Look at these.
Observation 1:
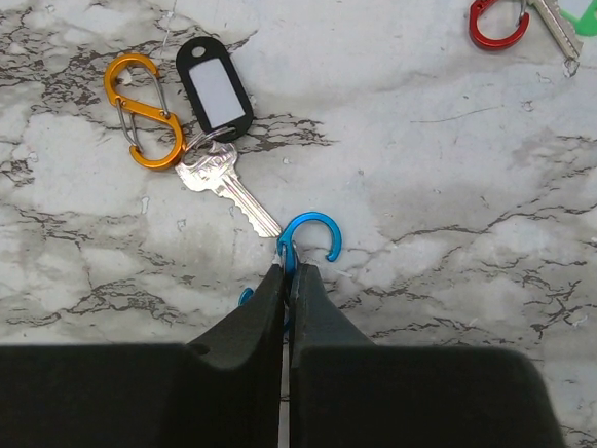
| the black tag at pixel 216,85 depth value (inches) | 6 |
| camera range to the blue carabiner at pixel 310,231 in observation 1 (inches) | 6 |
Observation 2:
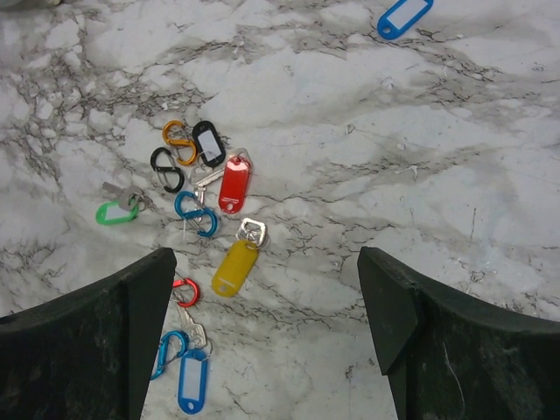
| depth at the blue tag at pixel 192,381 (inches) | 11 |
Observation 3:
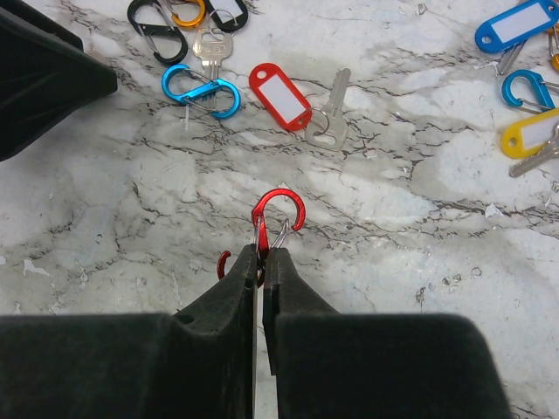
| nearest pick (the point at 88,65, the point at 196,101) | point at 88,65 |
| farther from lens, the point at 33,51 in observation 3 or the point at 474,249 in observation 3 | point at 474,249 in observation 3 |
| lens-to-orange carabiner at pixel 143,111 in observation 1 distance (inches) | 6 |
